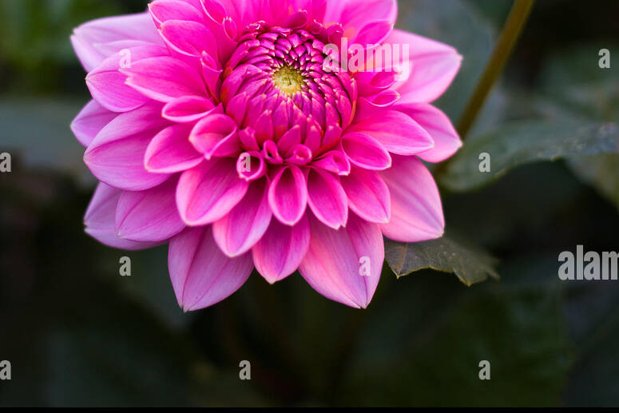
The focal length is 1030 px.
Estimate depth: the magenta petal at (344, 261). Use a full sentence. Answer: The depth of the magenta petal at (344, 261) is 274 millimetres.
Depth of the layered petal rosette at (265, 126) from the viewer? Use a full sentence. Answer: The range from the camera to the layered petal rosette at (265, 126) is 280 millimetres.
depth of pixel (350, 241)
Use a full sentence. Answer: Measured from the camera, pixel (350, 241) is 276 millimetres away.
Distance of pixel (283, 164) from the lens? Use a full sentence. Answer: Pixel (283, 164) lies at roughly 281 millimetres from the camera.
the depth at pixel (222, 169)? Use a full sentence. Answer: The distance from the camera to pixel (222, 169) is 277 millimetres.
